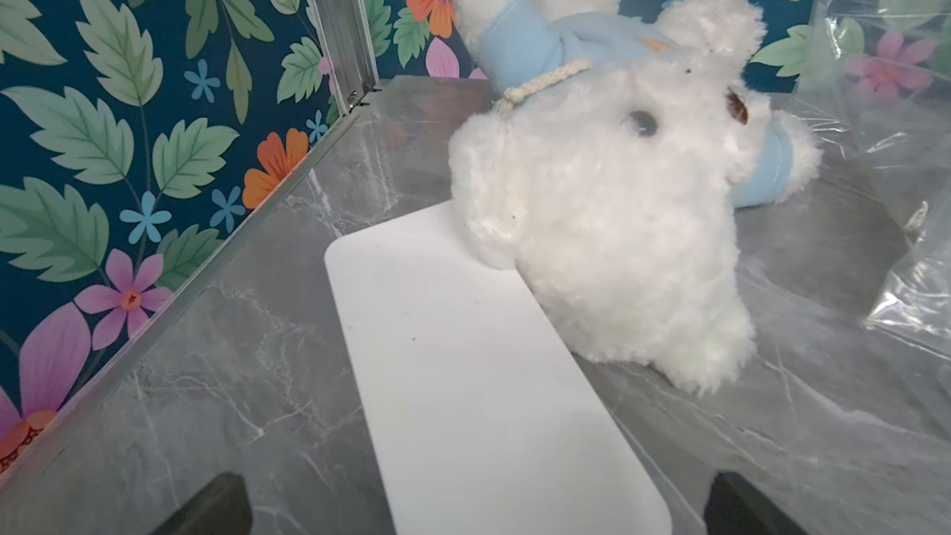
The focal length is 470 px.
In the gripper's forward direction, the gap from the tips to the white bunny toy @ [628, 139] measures 10.9 cm.
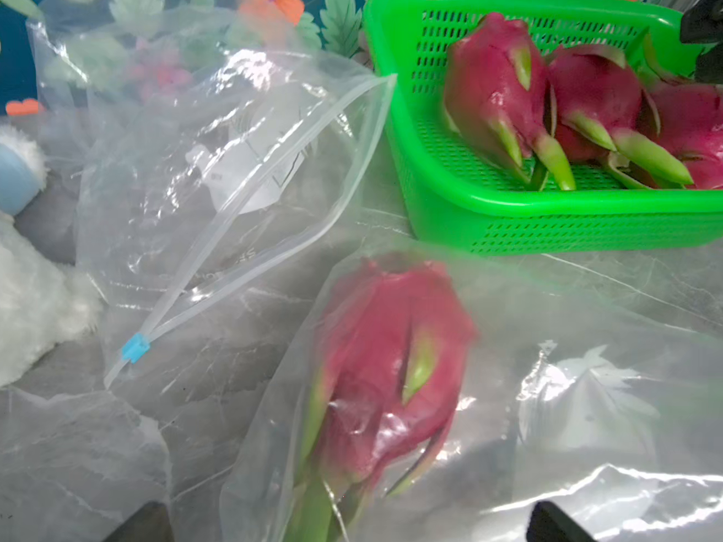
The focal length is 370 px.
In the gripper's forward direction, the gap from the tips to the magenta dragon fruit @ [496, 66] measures 31.0 cm.
